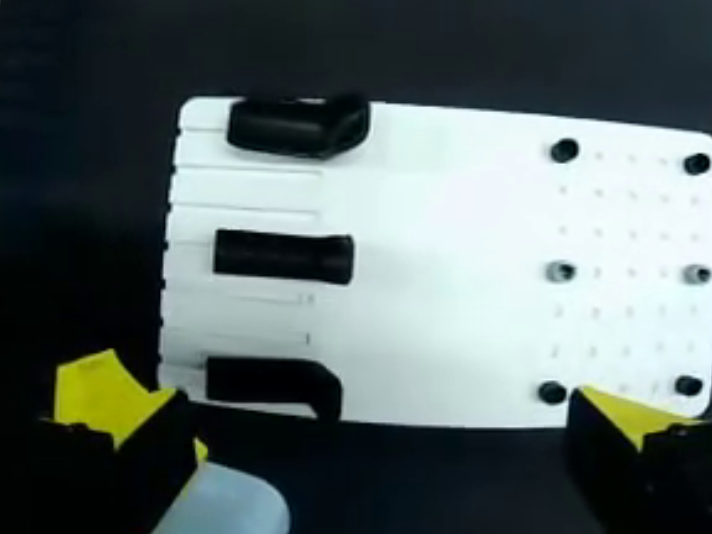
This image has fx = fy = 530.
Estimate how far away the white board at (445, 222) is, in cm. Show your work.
Real size ≈ 15.8 cm
Edge pixels: (431, 425), (454, 107)
Size in pixels = √((454 − 431)² + (425 − 107)²) = 319 px
Depth = focal length × real size ÷ size in pixels = 530 × 15.8 ÷ 319 = 26.3 cm
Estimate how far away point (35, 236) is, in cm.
25.3
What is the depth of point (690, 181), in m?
0.255
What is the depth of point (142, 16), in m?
0.269
